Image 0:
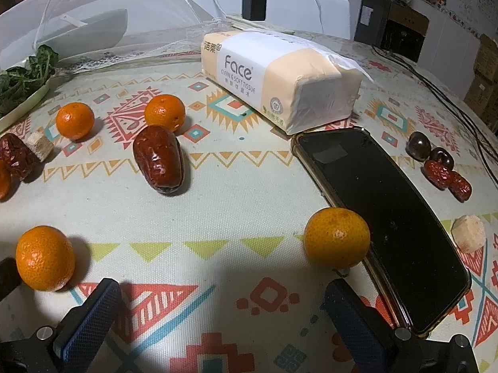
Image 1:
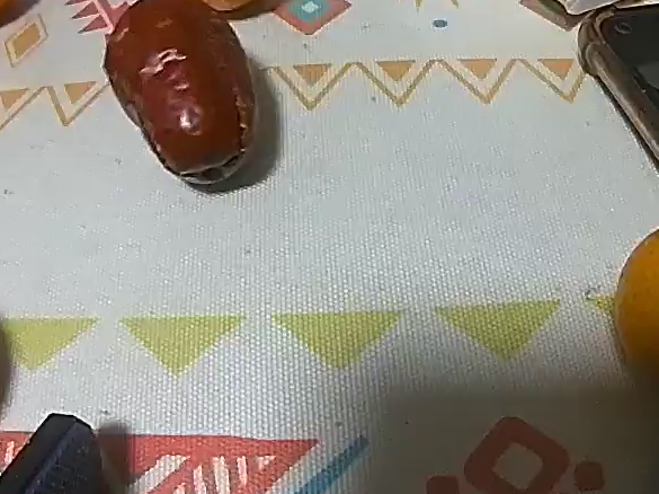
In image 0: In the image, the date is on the left.
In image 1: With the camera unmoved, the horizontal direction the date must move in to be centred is right.
